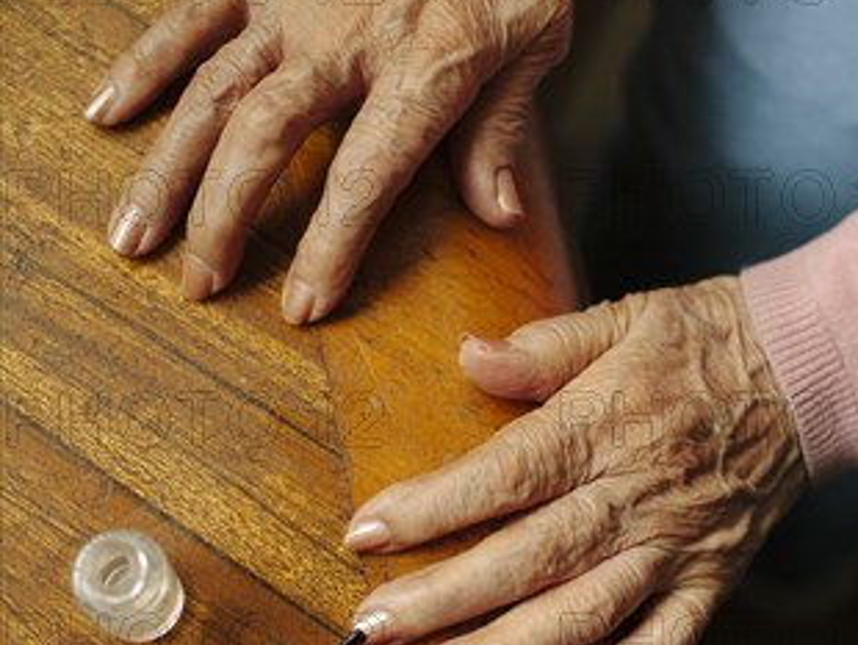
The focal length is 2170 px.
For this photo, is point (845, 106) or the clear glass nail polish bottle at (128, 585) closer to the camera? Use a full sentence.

In this photo, of point (845, 106) and the clear glass nail polish bottle at (128, 585), the one closer to the camera is the clear glass nail polish bottle at (128, 585).

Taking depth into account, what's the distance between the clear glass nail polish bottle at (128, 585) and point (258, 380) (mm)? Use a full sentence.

The 3D distance between the clear glass nail polish bottle at (128, 585) and point (258, 380) comes to 76 mm.

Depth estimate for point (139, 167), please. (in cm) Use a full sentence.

Relative to the camera, point (139, 167) sits at a depth of 62.5 cm.

